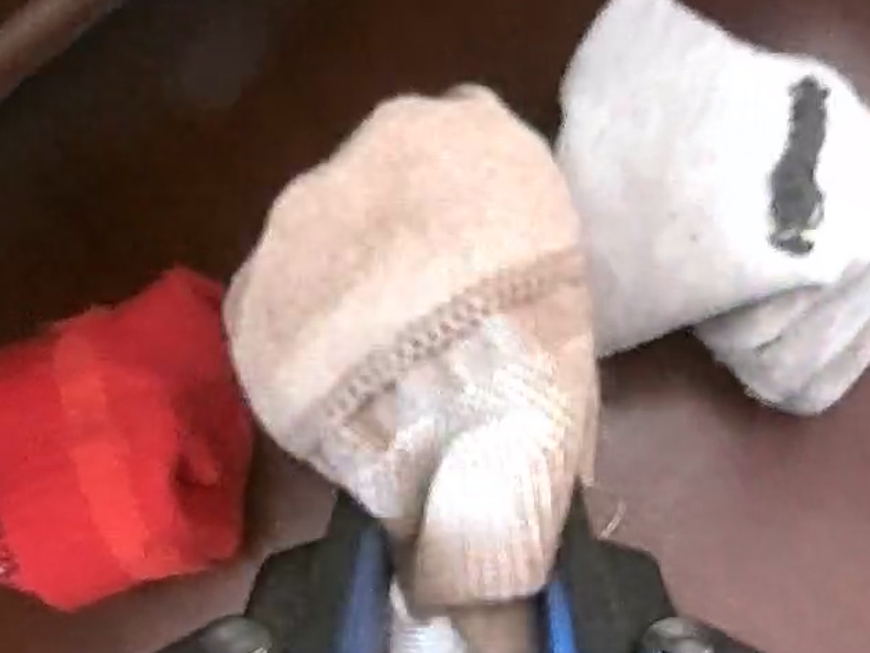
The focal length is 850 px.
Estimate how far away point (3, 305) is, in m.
0.193
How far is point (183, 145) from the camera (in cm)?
20.8
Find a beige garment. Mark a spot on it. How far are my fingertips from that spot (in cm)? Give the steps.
Where the fingertips would meet: at (461, 490), depth ≈ 13.1 cm
Beige garment: at (411, 311), depth ≈ 9.3 cm
Forward = object depth − fingertip depth = 9.3 − 13.1 = -3.8 cm
Right of the fingertips ≈ -0.5 cm
Down from the fingertips ≈ -3.0 cm
Total distance = √(forward² + right² + down²) = √((-3.8)² + (-0.5)² + (-3.0)²) = 4.9 cm
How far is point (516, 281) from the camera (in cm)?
9.6
